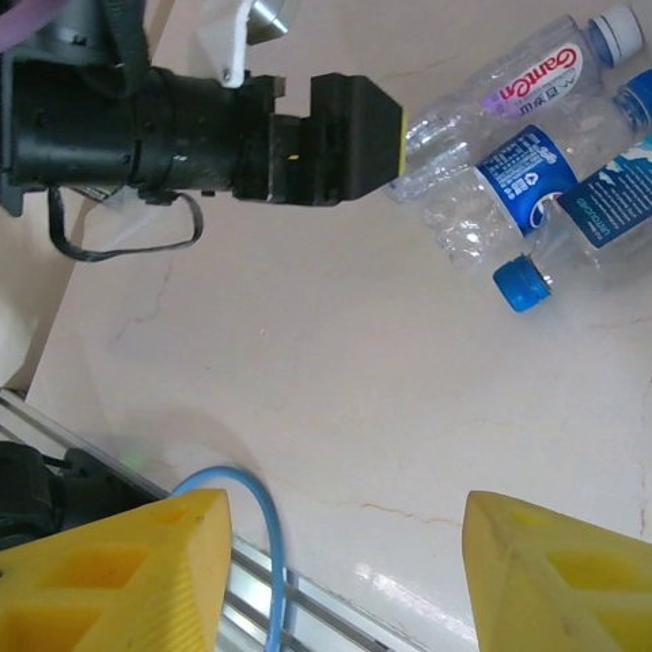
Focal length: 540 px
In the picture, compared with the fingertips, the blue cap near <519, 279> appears higher.
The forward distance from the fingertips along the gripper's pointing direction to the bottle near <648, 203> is 201 mm.
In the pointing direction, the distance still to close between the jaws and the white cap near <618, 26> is 298 mm.
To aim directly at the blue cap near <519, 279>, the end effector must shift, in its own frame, down.
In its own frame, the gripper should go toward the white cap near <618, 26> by 163 mm right and 90 mm up.
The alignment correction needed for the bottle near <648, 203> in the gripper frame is 153 mm right and 7 mm up.
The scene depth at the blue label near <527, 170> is 309 mm.
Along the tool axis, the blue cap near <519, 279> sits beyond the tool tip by 221 mm.
